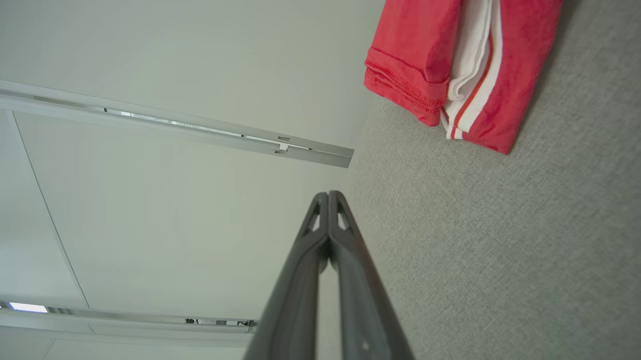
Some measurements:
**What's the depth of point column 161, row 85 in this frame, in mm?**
673 millimetres

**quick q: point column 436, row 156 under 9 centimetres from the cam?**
no

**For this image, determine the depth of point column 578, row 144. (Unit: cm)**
12.0 centimetres

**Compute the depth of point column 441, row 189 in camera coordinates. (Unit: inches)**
8.1 inches

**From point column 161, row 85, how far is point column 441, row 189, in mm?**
763 millimetres

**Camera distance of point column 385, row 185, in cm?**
29.7 centimetres

